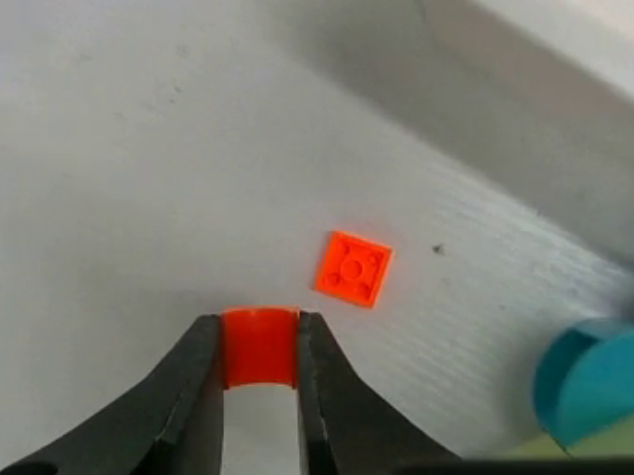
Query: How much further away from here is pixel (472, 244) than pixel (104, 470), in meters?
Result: Approximately 0.115 meters.
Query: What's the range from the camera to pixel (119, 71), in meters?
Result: Approximately 0.199 meters.
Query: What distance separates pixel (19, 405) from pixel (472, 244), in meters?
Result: Approximately 0.130 meters.
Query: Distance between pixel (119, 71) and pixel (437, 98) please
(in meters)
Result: Approximately 0.087 meters.
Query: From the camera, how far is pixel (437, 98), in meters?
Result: Approximately 0.190 meters.
